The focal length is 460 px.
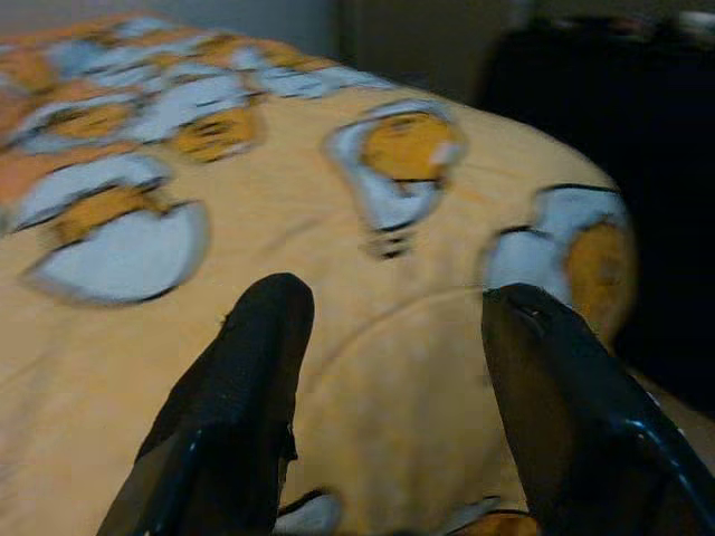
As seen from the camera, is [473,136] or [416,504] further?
[473,136]

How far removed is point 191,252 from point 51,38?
857mm

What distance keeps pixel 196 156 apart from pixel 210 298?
19.2cm

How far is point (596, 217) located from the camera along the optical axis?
379 millimetres

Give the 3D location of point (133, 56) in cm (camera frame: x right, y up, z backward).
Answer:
(-38.1, 36.3, -76.6)

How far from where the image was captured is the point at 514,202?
0.355 metres

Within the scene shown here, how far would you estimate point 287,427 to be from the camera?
0.248 feet

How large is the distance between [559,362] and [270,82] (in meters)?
0.565

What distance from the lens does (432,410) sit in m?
0.257

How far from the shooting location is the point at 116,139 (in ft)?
1.546

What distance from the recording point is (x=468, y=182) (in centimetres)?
36.8

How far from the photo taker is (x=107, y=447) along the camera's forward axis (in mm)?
216

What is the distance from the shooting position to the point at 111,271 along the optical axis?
30.7 cm

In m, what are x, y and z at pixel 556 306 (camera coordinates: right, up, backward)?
(0.036, -0.007, -0.083)

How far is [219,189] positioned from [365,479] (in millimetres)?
252

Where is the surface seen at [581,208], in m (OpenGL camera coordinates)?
(0.182, 0.051, -0.372)

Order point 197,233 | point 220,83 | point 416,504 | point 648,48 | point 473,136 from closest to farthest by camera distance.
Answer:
point 416,504
point 197,233
point 473,136
point 220,83
point 648,48

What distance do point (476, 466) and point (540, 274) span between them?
0.144m

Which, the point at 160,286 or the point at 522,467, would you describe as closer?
the point at 522,467

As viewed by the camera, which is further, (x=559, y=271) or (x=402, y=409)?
(x=559, y=271)

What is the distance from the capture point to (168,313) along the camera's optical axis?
0.903 feet

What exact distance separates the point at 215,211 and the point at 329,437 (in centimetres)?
19.9

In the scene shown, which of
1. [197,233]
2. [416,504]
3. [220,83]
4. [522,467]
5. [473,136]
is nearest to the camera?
[522,467]
